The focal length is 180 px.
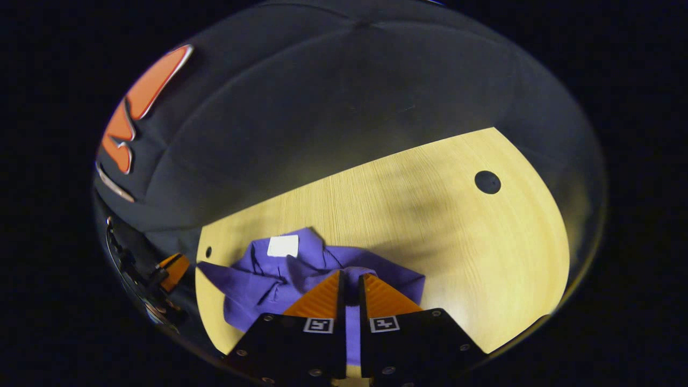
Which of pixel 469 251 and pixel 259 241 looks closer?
pixel 469 251

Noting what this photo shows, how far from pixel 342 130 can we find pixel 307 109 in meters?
0.070

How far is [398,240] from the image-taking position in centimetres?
26.1

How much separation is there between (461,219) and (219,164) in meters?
0.427

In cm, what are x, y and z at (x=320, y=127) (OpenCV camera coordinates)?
(-3.6, -11.8, 23.1)

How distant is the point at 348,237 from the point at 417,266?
131mm

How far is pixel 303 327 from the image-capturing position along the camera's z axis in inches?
2.40

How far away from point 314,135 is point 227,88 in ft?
0.514

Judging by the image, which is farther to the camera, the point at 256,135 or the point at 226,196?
the point at 226,196

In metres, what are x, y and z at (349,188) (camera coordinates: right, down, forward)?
(0.009, -0.024, 0.357)

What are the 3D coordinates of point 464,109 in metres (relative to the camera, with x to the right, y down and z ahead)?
(0.218, -0.183, 0.217)

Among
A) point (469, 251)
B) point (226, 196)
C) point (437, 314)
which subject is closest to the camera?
point (437, 314)

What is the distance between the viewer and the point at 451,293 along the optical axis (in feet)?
0.583

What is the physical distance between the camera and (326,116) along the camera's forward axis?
21.4cm

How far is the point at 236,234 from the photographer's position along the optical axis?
0.429 metres

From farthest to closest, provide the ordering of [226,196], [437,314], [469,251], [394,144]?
[226,196] > [394,144] > [469,251] > [437,314]

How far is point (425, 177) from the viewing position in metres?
0.302

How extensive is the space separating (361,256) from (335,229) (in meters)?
0.080

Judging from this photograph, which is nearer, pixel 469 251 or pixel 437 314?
pixel 437 314

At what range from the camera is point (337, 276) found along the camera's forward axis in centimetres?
13.4

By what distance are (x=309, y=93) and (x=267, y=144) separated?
0.114 m

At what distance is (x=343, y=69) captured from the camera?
142 mm

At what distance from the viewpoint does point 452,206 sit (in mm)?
251
